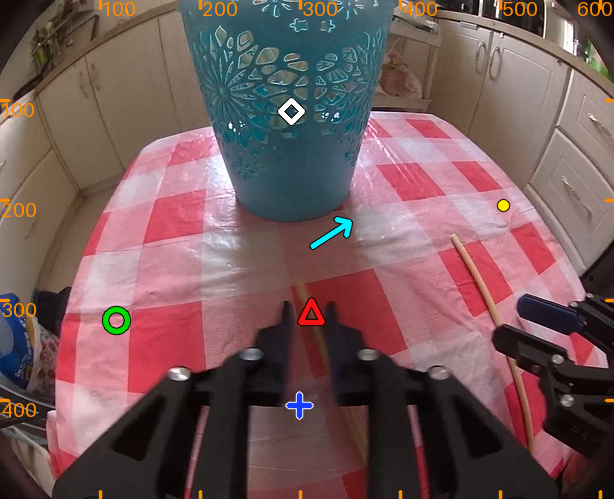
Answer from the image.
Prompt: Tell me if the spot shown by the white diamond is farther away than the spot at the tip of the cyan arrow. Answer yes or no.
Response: No

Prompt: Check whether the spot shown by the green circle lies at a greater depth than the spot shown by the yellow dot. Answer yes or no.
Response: No

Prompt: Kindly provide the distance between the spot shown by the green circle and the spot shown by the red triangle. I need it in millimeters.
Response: A straight line from the spot shown by the green circle to the spot shown by the red triangle would be 133 mm long.

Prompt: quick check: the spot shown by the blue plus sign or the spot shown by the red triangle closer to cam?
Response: Checking the spot shown by the blue plus sign against the spot shown by the red triangle, the one with less depth is the spot shown by the blue plus sign.

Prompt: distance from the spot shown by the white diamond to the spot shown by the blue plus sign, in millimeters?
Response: The distance from the spot shown by the white diamond to the spot shown by the blue plus sign is 144 mm.

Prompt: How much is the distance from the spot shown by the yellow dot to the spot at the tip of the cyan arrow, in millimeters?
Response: A string stretched from the spot shown by the yellow dot to the spot at the tip of the cyan arrow would measure 192 mm.

